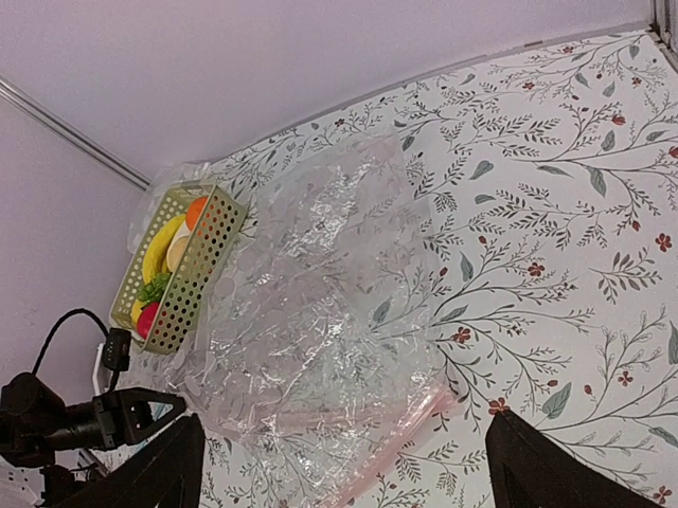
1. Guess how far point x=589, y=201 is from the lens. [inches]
Approx. 11.3 inches.
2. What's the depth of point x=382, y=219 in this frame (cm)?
Approx. 42.2 centimetres.
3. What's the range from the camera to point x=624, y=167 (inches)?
Approx. 10.8 inches.
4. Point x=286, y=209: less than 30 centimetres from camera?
No.
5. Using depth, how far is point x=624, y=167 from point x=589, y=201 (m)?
Approx. 0.057 metres.
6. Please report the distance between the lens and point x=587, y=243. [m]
Approx. 0.273 metres.
